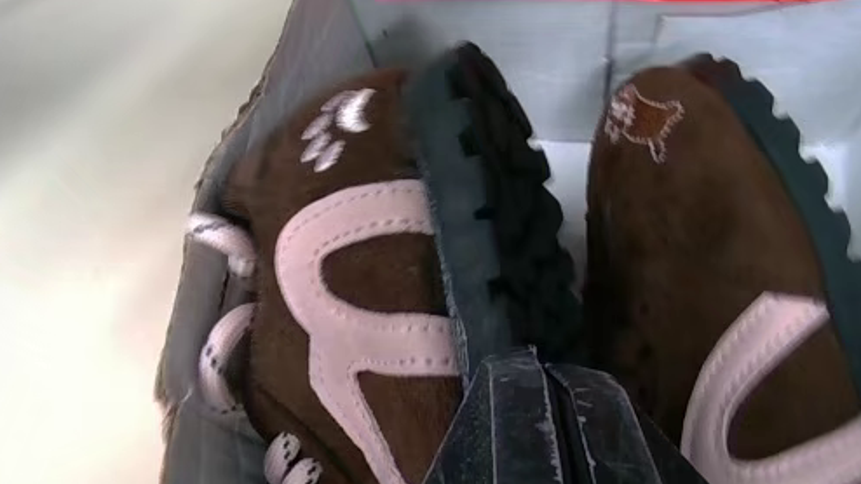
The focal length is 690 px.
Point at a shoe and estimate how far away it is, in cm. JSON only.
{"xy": [366, 333], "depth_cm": 12.4}
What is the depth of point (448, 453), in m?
0.077
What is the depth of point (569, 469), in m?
0.069
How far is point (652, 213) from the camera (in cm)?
15.4
